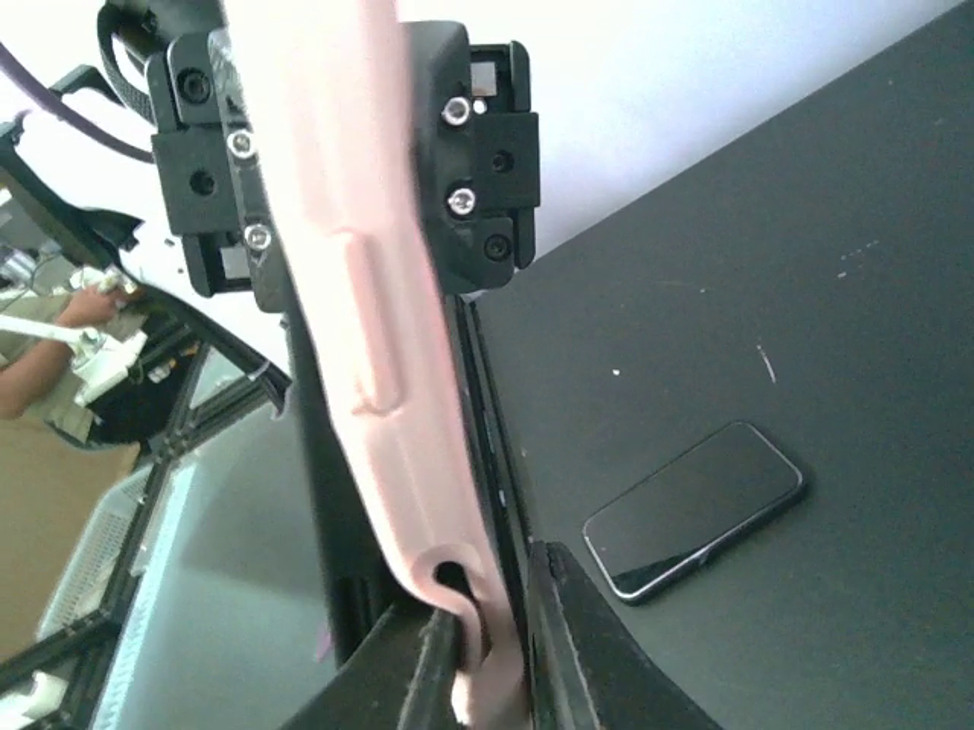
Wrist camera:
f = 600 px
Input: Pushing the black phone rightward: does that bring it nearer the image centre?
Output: no
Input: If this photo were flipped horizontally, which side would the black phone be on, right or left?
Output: left
